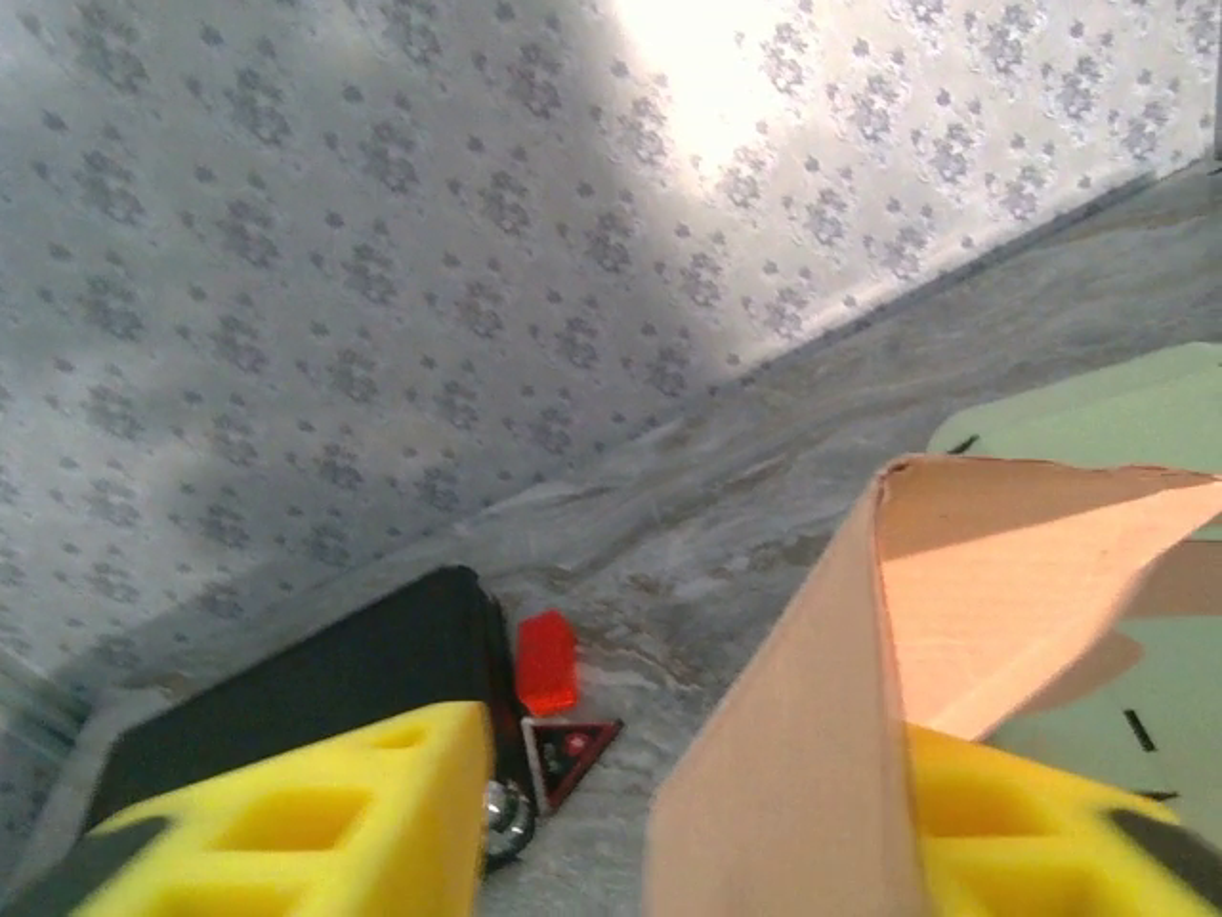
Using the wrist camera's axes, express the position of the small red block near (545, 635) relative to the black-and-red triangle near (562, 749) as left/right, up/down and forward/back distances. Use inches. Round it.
1 inch to the left, 2 inches up, 2 inches forward
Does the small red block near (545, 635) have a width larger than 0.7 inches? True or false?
true
